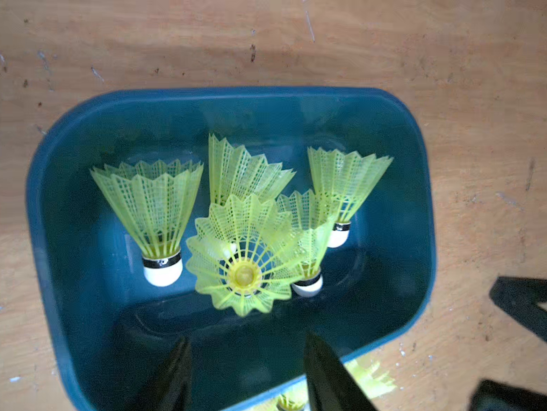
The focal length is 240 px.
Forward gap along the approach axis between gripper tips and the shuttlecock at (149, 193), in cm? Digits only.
6
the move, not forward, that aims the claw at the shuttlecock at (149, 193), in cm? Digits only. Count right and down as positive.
(-5, -4)
